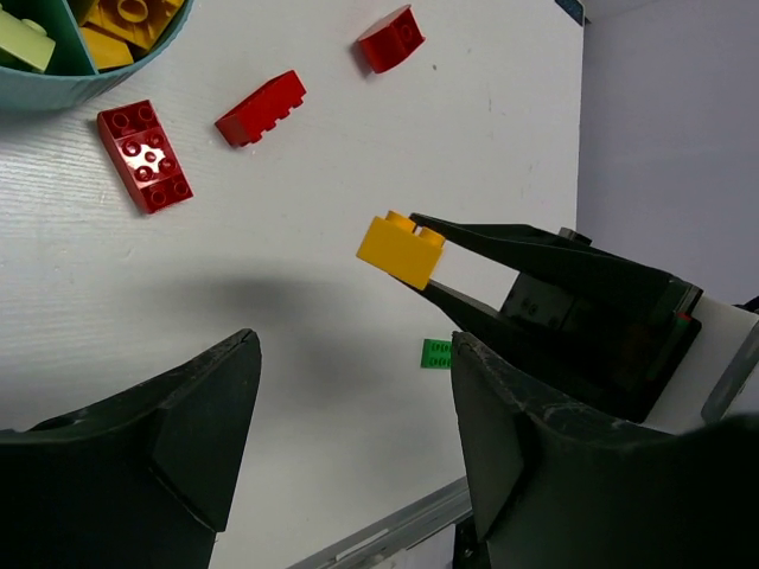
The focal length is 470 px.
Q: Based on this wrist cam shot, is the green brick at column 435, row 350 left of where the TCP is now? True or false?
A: False
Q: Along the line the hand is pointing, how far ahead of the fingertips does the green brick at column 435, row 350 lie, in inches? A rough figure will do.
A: About 8 in
